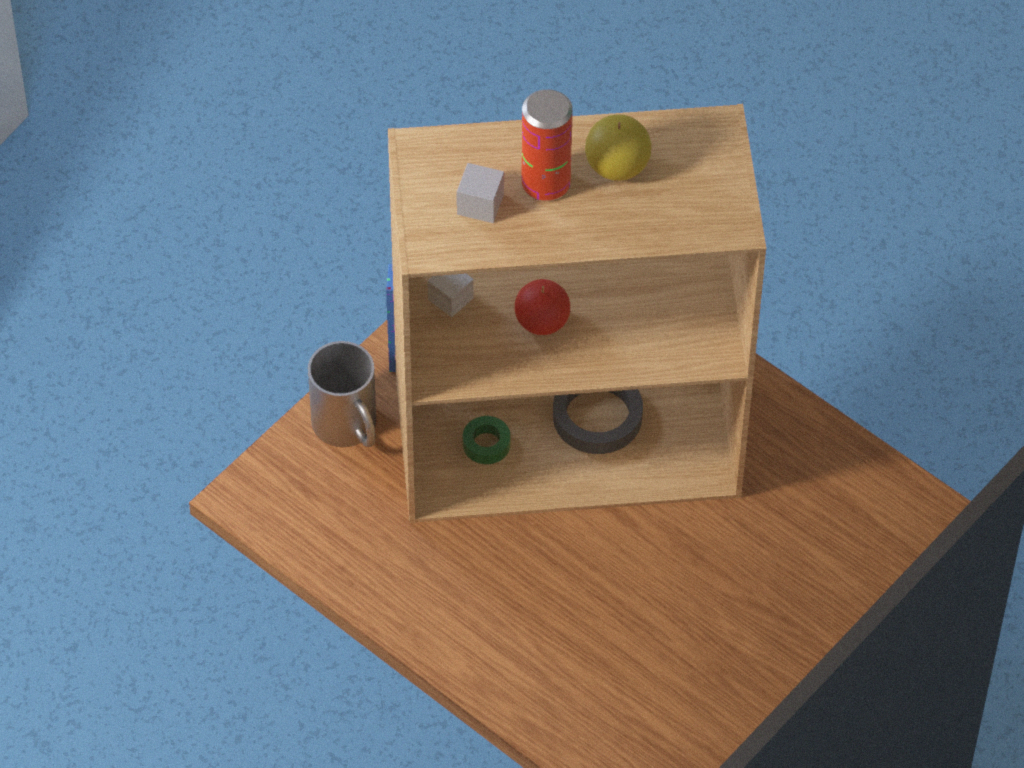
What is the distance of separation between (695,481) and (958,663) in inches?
15.80

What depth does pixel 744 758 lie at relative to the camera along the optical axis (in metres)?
4.156

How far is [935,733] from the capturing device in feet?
15.540

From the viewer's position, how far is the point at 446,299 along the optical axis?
4.347 m

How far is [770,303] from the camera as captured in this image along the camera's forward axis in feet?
18.591

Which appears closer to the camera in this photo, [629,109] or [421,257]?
[421,257]

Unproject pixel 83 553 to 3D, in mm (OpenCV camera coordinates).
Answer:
(-602, 238, 5416)

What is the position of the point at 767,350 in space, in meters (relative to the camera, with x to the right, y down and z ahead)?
(0.372, -0.049, 5.619)

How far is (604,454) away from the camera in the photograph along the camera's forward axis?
455.5cm

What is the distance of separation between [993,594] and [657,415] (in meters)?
0.452

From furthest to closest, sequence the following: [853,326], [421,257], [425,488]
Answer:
[853,326]
[425,488]
[421,257]

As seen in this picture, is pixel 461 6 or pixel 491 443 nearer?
pixel 491 443

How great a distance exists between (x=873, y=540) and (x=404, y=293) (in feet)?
2.326

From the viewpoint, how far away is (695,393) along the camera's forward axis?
460.5 cm

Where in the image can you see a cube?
(451, 292)

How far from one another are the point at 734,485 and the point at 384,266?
128.9 centimetres

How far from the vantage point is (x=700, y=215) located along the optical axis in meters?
4.147

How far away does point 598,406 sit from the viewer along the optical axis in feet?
15.071
